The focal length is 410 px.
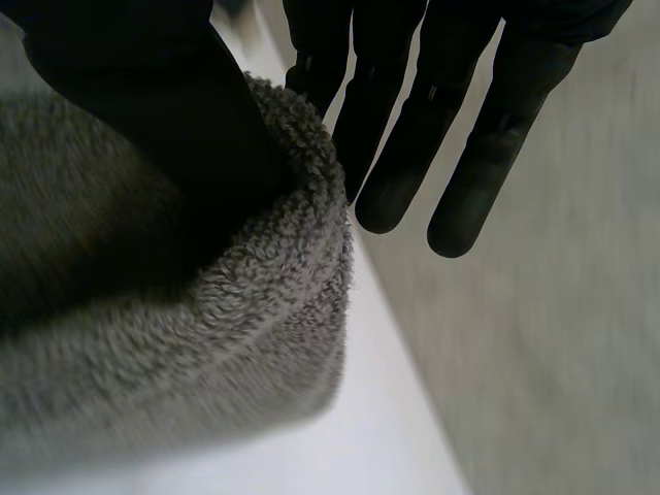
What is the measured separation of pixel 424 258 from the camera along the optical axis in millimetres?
630

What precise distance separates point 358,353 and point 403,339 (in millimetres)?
208

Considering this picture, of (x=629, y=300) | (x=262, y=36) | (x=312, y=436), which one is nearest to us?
(x=312, y=436)

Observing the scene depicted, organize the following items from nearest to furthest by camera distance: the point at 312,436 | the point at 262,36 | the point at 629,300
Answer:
the point at 312,436
the point at 629,300
the point at 262,36

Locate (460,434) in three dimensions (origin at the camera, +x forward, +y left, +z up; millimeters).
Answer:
(598, -198, -282)

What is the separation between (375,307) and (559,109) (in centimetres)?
37.9

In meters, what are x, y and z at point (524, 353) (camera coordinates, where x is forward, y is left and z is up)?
(0.569, -0.279, -0.154)

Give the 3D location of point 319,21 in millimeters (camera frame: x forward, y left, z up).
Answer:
(119, 2, 66)

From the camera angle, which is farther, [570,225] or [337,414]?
[570,225]

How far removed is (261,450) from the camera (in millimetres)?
251

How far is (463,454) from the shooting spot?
0.596 m

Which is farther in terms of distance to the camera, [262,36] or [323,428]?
[262,36]

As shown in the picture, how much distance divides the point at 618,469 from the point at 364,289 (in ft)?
1.309

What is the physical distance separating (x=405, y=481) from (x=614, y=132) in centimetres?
51.0

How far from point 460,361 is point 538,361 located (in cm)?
10.5

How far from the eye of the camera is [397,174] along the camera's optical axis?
12.9 cm

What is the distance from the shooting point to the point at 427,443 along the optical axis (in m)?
0.521

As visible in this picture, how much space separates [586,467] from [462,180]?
0.604 m

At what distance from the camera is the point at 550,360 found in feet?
1.823

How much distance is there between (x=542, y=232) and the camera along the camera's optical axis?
0.566 m

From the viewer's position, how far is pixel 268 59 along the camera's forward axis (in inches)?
26.17

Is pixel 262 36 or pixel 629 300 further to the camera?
pixel 262 36

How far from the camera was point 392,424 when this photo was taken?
17.66 inches
